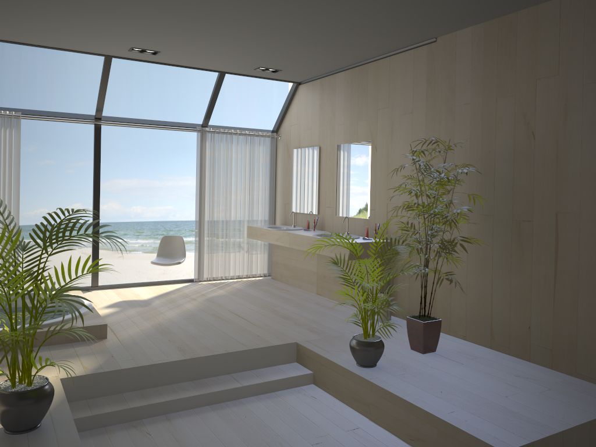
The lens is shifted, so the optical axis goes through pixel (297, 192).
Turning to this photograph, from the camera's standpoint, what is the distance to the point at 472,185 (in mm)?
4476

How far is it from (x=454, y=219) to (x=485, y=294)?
2.90 ft

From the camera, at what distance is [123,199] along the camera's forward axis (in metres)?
16.3

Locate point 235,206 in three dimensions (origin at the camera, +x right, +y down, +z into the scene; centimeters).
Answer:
(-87, 20, 718)

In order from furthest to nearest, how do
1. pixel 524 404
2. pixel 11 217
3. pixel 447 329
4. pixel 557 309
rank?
pixel 11 217 → pixel 447 329 → pixel 557 309 → pixel 524 404

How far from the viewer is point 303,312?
5.44 metres

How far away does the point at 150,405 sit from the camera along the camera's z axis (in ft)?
11.4

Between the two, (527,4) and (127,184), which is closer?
(527,4)

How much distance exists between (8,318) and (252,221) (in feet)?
15.5

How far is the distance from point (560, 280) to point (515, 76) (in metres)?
1.62

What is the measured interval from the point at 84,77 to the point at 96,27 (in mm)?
12160

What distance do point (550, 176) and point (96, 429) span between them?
3.62 metres

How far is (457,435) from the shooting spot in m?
2.85

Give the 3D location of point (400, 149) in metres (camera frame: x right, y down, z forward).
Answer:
(1.05, -0.44, 5.29)

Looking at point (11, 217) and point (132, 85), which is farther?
point (132, 85)

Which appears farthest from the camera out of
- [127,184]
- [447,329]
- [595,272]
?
[127,184]

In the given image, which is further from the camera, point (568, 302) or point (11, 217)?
point (11, 217)

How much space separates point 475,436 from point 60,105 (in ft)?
51.2

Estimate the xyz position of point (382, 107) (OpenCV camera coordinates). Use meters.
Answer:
(0.90, -0.92, 5.54)

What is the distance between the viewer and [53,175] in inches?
608

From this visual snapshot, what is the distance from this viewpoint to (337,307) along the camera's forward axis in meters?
5.71

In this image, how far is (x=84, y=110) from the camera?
1582 centimetres

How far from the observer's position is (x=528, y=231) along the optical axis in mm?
4006
